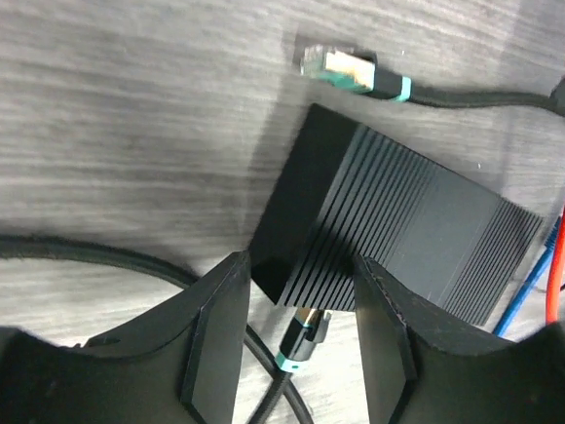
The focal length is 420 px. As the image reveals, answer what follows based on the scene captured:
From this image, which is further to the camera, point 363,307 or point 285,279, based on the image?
point 285,279

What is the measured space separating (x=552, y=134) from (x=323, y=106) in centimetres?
15.5

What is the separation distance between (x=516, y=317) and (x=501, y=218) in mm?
148

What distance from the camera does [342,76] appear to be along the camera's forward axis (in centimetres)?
13.4

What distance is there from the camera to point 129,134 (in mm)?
124

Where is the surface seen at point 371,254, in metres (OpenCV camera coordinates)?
(0.034, 0.016, 0.156)

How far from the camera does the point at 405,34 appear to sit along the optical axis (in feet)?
0.50

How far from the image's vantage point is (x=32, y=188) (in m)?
0.12

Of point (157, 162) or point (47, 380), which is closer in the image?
point (47, 380)

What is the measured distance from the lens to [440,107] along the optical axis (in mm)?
173

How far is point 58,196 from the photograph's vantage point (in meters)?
0.12

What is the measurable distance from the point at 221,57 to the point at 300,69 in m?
0.03

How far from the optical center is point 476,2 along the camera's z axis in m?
0.16

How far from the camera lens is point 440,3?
0.15 m

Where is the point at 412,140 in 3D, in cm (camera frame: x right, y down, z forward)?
(5.6, -3.0, 17.7)

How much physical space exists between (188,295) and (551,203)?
0.25 meters

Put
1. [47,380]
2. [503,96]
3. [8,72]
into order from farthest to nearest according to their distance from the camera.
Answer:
[503,96]
[8,72]
[47,380]

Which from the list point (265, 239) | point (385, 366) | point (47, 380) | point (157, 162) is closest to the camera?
point (47, 380)

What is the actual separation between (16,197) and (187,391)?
8.0 centimetres

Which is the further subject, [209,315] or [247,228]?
[247,228]

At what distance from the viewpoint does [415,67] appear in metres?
0.16

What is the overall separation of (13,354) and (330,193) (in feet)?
0.36

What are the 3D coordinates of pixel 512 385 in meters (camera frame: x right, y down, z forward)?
(0.023, 0.017, 0.040)
